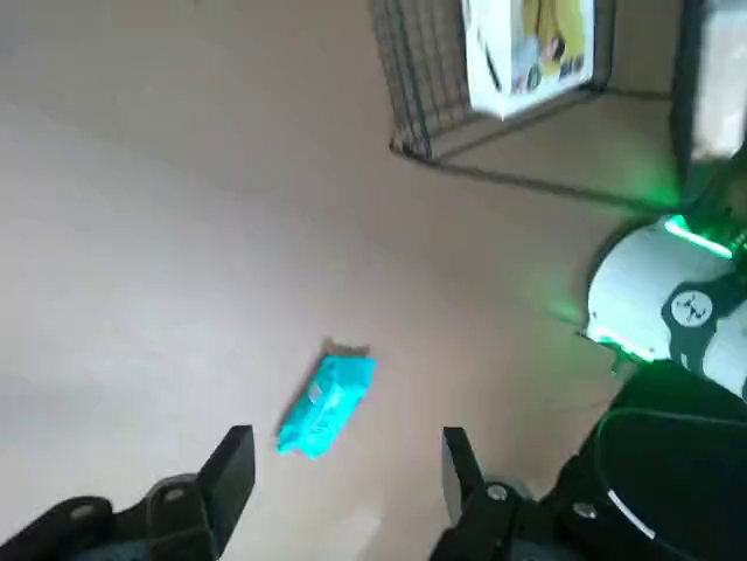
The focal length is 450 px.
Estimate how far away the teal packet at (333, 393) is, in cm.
45.8
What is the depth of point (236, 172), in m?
0.337
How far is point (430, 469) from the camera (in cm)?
60.8
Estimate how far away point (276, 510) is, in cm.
52.3
